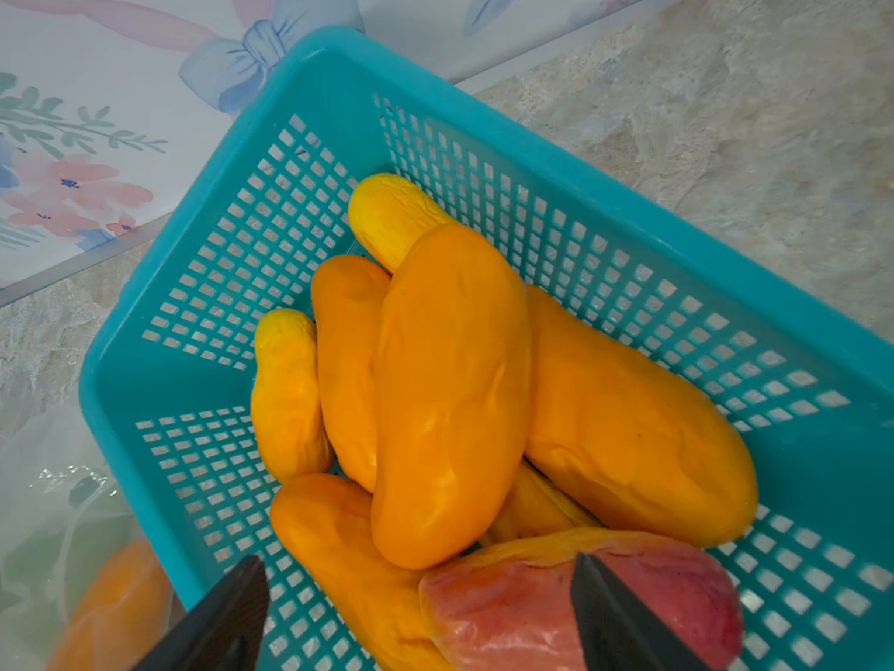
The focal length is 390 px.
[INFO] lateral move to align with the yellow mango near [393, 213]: Left: 2 centimetres.
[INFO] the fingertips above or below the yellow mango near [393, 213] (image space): Below.
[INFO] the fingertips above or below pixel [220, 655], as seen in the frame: Above.
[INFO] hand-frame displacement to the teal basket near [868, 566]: Right: 15 centimetres / down: 4 centimetres / forward: 3 centimetres.
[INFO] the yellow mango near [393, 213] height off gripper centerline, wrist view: Up: 5 centimetres.
